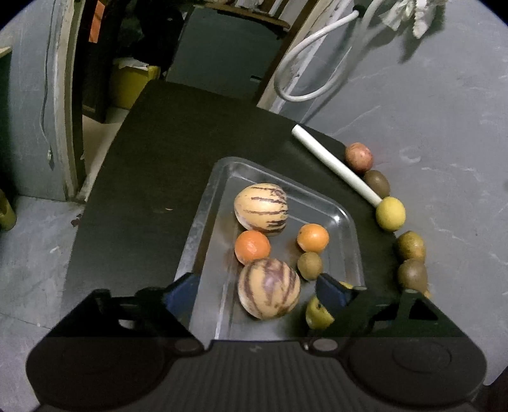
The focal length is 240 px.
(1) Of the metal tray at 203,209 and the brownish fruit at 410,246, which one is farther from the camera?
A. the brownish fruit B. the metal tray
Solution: A.
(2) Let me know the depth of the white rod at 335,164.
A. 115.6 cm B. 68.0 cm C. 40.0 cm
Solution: C.
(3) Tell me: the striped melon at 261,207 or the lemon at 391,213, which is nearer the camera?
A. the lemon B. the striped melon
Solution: B.
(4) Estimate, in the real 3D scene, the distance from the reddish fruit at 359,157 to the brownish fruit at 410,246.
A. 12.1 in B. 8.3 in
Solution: B.
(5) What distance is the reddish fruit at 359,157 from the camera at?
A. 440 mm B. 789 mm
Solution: A.
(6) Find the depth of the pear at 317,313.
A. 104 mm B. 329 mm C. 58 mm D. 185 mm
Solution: D.
